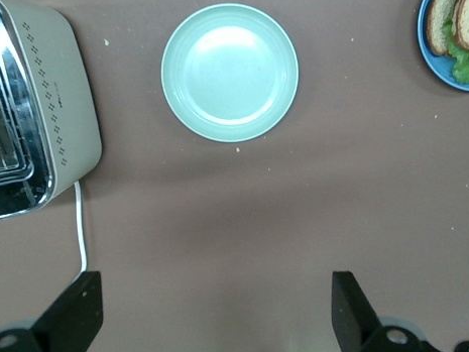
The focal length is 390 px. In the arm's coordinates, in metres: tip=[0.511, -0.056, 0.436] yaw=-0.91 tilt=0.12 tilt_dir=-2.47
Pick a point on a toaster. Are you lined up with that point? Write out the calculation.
Toaster: pixel (8, 129)
Going straight down, the gripper lands at: (236, 112)
Offset right in the picture ≈ -0.241 m
Offset up in the picture ≈ 0.015 m, after correcting for the viewing angle (in raw pixels, the point is below the landing spot)
Picture right, in the arm's axes = (cos(yaw), sin(yaw)) = (cos(-0.91), sin(-0.91)) = (0.614, -0.790)
Picture up, in the arm's axes = (-sin(yaw), cos(yaw)) = (0.790, 0.614)
Move = offset right × picture right + offset up × picture up = -0.241 × (0.614, -0.790) + 0.015 × (0.790, 0.614) = (-0.136, 0.200) m
Goal = tip + move = (0.511, -0.056) + (-0.136, 0.200) = (0.375, 0.144) m
Distance to move = √((-0.136)² + 0.200²) = 0.242 m
Lined up (within 0.02 m)? 0.242 ≥ 0.02, so no
